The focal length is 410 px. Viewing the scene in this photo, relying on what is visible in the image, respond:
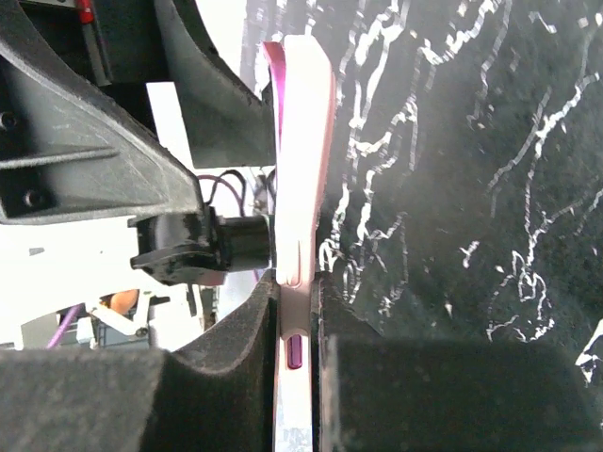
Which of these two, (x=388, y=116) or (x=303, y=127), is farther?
(x=388, y=116)

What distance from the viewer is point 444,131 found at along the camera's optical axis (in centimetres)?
20.7

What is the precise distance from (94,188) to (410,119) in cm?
16.7

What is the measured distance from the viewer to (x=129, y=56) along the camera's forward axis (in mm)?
203

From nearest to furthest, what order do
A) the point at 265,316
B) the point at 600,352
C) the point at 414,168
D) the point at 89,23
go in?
the point at 265,316, the point at 600,352, the point at 89,23, the point at 414,168

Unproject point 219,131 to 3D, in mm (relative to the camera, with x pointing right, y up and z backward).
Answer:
(-44, 50, -221)

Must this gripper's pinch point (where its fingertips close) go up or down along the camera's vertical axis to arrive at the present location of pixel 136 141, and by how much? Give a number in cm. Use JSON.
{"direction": "up", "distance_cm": 4.8}

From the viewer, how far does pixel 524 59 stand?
16.0 cm

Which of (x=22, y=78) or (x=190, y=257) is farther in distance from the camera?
(x=190, y=257)

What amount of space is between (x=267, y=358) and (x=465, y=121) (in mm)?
165

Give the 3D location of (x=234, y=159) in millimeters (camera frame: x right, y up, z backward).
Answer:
(-36, 36, -225)

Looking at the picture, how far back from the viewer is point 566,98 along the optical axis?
0.144 metres

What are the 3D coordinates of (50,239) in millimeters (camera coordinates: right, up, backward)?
(-253, -14, -421)

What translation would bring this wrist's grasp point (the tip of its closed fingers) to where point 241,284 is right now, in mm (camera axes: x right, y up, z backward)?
(-99, -81, -548)

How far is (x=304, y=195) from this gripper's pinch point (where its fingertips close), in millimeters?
49

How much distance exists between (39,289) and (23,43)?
330 mm

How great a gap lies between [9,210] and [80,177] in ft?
0.095

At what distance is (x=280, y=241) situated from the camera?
4.56 inches

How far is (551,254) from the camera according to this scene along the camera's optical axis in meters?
0.154

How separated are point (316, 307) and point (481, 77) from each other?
0.460ft

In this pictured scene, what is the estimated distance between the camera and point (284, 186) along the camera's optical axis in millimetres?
108

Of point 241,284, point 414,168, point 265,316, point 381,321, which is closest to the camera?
point 265,316

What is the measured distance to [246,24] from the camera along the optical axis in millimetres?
553

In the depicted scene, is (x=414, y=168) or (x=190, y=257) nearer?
(x=414, y=168)

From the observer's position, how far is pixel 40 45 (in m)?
0.147

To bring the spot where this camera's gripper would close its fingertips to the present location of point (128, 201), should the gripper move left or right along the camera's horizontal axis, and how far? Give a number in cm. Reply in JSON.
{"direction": "left", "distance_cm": 6.2}

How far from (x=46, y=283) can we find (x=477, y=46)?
1.370 feet
